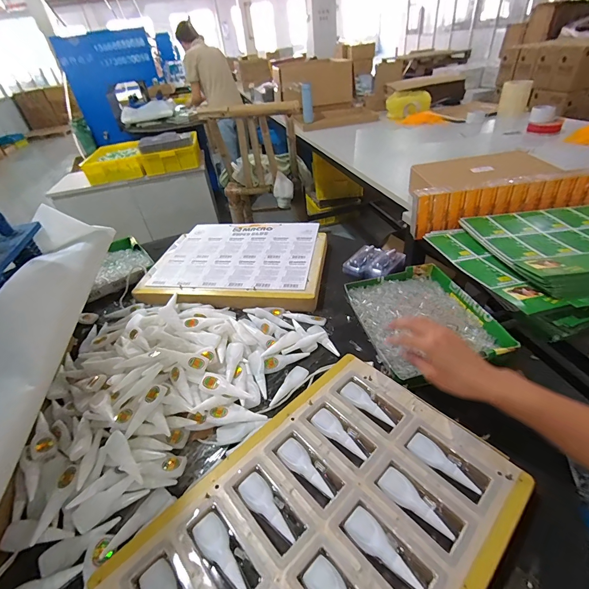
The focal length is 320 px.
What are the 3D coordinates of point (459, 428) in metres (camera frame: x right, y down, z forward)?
(0.215, 0.174, 0.420)

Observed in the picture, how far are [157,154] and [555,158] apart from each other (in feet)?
7.11

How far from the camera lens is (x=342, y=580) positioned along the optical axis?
0.32 metres

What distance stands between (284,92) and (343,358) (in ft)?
7.16

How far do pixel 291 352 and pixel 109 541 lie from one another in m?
0.34

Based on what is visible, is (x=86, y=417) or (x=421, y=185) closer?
(x=86, y=417)

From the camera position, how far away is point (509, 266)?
60.9 cm

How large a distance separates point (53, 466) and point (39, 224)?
1.347 ft

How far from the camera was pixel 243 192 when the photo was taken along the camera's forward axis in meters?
1.83

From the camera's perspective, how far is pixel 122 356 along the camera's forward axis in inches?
21.61

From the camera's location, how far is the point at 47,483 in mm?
424

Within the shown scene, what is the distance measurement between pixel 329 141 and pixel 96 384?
1.95m

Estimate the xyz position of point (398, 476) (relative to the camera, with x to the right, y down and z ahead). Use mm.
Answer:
(124, 217, 383)

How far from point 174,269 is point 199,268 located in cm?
6.4

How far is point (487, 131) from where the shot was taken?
1.54m

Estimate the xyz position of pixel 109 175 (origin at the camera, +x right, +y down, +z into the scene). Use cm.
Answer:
(-124.6, -79.9, 217.0)

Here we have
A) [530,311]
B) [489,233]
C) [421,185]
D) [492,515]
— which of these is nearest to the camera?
[492,515]

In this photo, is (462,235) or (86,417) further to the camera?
(462,235)

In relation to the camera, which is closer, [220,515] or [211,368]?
[220,515]

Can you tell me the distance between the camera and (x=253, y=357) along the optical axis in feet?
1.85

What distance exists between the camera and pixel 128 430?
0.45 metres

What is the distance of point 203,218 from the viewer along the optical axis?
98.39 inches

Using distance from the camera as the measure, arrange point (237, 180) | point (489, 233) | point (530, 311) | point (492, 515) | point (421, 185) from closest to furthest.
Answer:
point (492, 515), point (530, 311), point (489, 233), point (421, 185), point (237, 180)
